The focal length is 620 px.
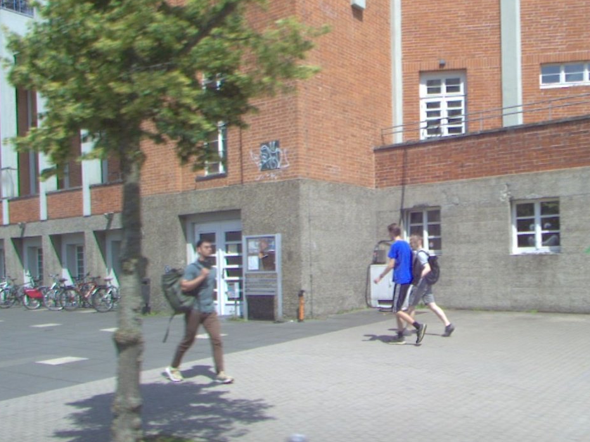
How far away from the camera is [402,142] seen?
17049 mm

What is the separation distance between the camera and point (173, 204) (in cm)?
1700

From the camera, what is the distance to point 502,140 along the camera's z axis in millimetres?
13887

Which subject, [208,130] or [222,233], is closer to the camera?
[208,130]

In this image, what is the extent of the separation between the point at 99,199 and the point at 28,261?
6474 mm

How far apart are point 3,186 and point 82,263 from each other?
1036 cm

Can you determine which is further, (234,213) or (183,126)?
(234,213)

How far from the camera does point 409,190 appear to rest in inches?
610

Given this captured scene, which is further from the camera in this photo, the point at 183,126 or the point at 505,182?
the point at 505,182

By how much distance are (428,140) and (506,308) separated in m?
4.38

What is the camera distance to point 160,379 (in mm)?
7861

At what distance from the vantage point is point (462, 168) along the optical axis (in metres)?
14.5

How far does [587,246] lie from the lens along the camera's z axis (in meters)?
12.4

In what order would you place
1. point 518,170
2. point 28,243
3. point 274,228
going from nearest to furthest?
point 518,170
point 274,228
point 28,243

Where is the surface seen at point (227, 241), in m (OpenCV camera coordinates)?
(-1.66, 0.52, 16.18)

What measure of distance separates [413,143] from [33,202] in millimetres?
16955

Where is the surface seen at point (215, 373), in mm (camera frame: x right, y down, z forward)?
(-991, 1878, 8042)

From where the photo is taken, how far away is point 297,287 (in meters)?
14.0

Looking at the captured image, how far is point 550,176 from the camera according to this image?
13046 mm

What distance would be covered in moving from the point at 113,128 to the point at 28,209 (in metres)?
23.5

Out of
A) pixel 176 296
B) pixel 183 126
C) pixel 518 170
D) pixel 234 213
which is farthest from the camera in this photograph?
pixel 234 213

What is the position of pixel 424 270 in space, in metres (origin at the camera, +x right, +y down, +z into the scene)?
(2.06, 0.75, 9.65)

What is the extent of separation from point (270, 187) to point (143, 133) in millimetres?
10622
